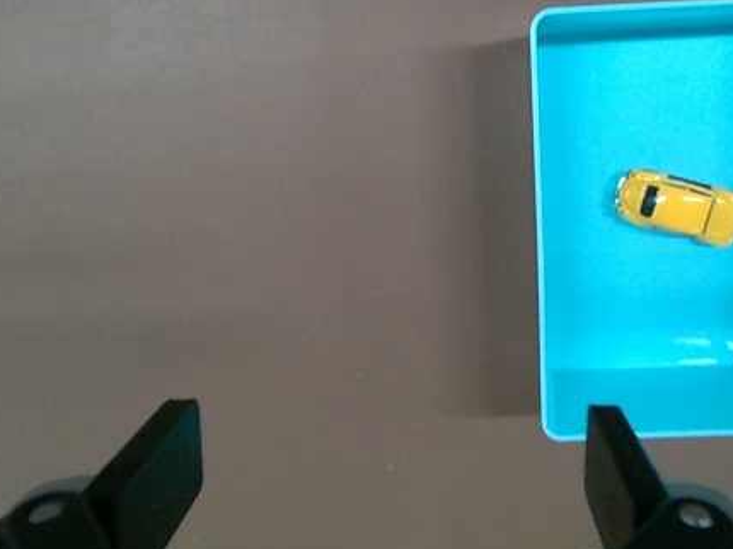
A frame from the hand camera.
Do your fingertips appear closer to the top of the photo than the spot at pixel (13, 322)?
no
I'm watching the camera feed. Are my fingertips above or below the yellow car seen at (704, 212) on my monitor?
below
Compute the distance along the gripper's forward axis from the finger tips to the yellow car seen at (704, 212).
about 36.6 cm
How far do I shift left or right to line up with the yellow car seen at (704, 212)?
right by 22.6 cm
